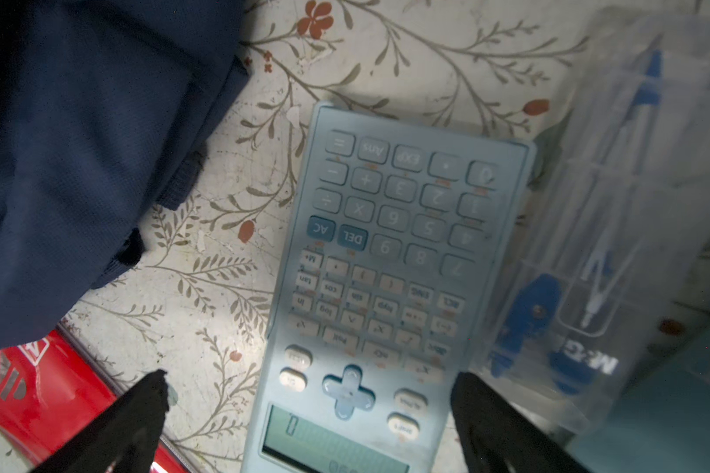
A puck slides from the bag located at (x=77, y=75) horizontally toward the left border of the image. Will it go over the image's central vertical line? No
Splitting the photo down the middle, which half would be wrong to throw away if the bag located at (x=77, y=75) is needed, left or right? Left
